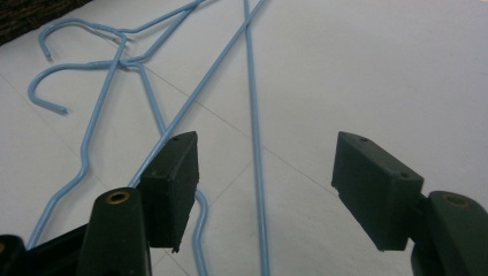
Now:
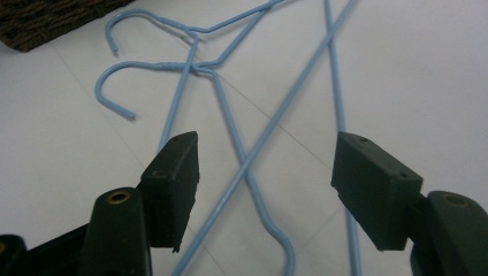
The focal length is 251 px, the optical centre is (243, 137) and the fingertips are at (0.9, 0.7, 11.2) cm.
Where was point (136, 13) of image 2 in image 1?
[70, 22]
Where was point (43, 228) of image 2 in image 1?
out of view
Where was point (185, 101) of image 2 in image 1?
[114, 93]
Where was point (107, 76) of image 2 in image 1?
[41, 79]
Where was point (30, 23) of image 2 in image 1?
out of view
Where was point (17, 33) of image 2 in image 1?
out of view
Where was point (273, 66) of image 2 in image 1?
[196, 55]
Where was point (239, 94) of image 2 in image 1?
[165, 82]
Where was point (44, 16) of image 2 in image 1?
out of view
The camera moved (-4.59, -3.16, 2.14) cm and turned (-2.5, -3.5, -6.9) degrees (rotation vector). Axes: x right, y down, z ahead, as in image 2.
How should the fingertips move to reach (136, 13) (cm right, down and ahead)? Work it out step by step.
In image 1: (70, 22)
Lens distortion: small
With the camera's turn undone = (70, 22) rotated by (2.5, 3.5, 6.9) degrees = (103, -6)
Disparity in x = 103 - 136 = -33 px
Pixels from centre = 103 - 243 = -140 px
Depth = (focal length · move right - pixels from centre · move ahead) / disparity = (251 · (-4.59) - (-140) · 2.14) / (-33) = (-1152.09 - (-299.6)) / (-33) = -852.49 / (-33) = 25.8 cm
Right of the camera ≈ -11.1 cm
Down from the camera ≈ -12.9 cm
From the fingertips = (right, down, depth) - fingertips = (-11.1, -12.9, 25.8) - (0.9, 0.7, 11.2) = (-12.0, -13.6, 14.6) cm
Between the fingers? no
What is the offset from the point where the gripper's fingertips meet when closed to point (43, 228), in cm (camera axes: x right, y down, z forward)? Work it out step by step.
In image 1: out of view, so can't triangulate
Depth ≈ 15.1 cm
Right of the camera ≈ -12.2 cm
Down from the camera ≈ 5.5 cm
From the fingertips = (right, down, depth) - fingertips = (-12.2, 5.5, 15.1) - (0.9, 0.7, 11.2) = (-13.1, 4.8, 3.9) cm
Between the fingers? no
